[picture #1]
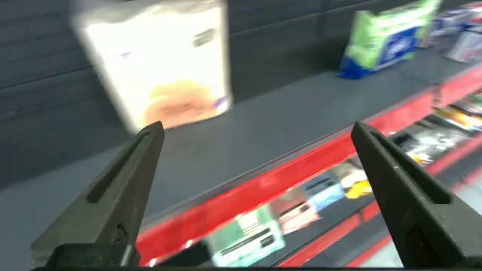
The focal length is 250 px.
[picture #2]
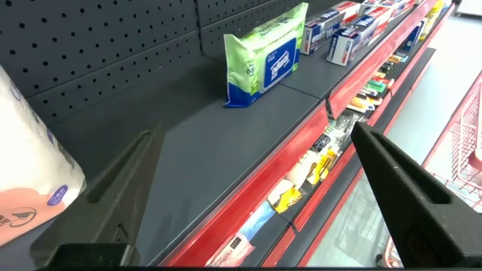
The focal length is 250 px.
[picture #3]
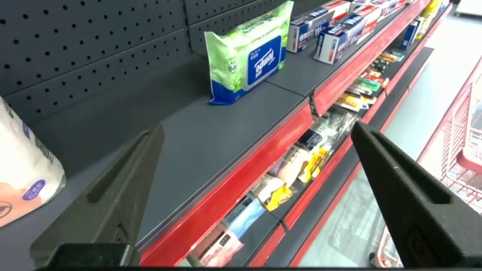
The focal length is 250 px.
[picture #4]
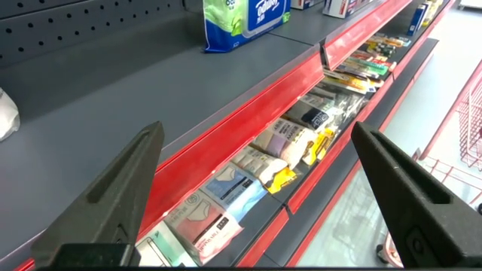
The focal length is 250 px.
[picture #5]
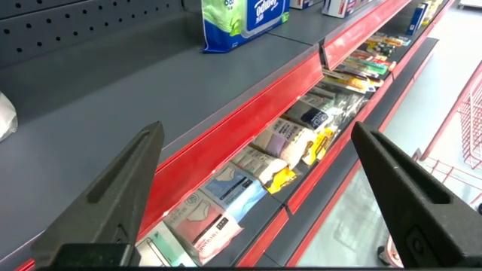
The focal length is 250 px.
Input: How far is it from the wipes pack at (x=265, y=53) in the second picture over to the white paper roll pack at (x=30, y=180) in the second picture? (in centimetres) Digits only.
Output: 31.6
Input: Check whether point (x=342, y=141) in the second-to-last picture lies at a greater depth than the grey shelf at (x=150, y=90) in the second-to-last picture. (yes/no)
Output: yes
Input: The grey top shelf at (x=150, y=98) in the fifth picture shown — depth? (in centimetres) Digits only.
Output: 26.9
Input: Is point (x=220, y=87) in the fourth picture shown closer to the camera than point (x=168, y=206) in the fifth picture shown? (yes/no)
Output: no
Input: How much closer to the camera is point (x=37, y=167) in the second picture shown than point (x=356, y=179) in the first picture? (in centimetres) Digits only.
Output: 53.0
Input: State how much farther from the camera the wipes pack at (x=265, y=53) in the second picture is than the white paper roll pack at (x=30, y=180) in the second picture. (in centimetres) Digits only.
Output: 13.2
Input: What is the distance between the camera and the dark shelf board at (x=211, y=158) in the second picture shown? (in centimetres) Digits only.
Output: 32.4
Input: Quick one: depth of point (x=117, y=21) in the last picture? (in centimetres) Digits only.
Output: 42.3
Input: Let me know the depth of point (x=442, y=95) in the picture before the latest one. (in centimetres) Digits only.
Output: 188.0
